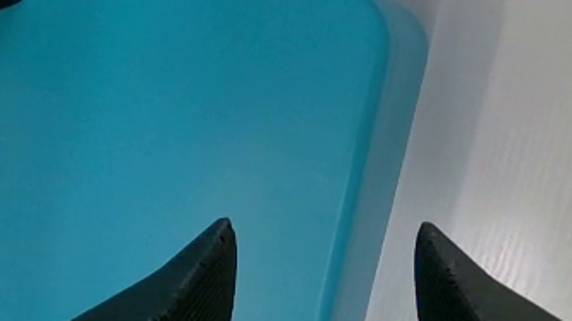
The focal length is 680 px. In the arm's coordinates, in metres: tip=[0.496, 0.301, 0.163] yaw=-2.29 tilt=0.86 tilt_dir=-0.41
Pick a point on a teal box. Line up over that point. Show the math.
Teal box: pixel (164, 90)
Spot straight below the gripper: (443, 179)
Error right in the picture ≈ -0.091 m
Error up in the picture ≈ 0.036 m
Picture right, in the arm's axes = (cos(yaw), sin(yaw)) = (cos(-2.29), sin(-2.29)) = (-0.659, -0.752)
Picture up, in the arm's axes = (-sin(yaw), cos(yaw)) = (0.752, -0.659)
Move = error right × picture right + error up × picture up = -0.091 × (-0.659, -0.752) + 0.036 × (0.752, -0.659) = (0.087, 0.045) m
New position = tip + move = (0.496, 0.301) + (0.087, 0.045) = (0.583, 0.346) m
Distance to move = √(0.087² + 0.045²) = 0.098 m
Lined up already (within 0.02 m)? 0.098 ≥ 0.02, so no
